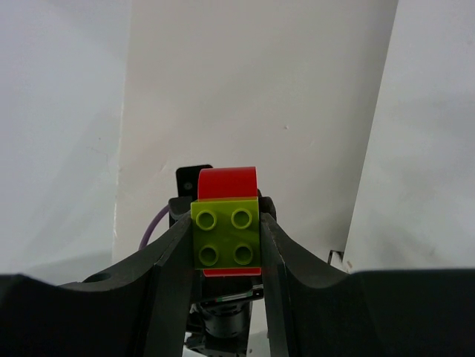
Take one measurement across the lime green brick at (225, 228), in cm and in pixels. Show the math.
Actual size: about 3.1 cm
Edges: (224, 200), (227, 267)
Size in pixels = sqrt((227 - 224)^2 + (267 - 200)^2) = 67 px
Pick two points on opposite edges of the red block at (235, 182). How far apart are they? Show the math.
Actual size: about 3.1 cm
Edges: (198, 184), (256, 181)
Size in pixels = sqrt((256 - 198)^2 + (184 - 181)^2) = 58 px
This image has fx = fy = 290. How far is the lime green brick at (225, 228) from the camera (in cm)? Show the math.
Depth = focal length * actual size / size in pixels = 290 * 3.1 / 67 = 13.4 cm
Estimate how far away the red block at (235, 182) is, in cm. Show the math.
Depth = focal length * actual size / size in pixels = 290 * 3.1 / 58 = 15.5 cm
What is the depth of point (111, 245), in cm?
74.2
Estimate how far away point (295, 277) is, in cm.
7.0
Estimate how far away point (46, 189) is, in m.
0.750
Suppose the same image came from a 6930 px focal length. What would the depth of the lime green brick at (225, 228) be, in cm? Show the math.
Depth = focal length * actual size / size in pixels = 6930 * 3.1 / 67 = 320.6 cm
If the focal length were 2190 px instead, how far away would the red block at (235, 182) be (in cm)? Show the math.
Depth = focal length * actual size / size in pixels = 2190 * 3.1 / 58 = 117.1 cm
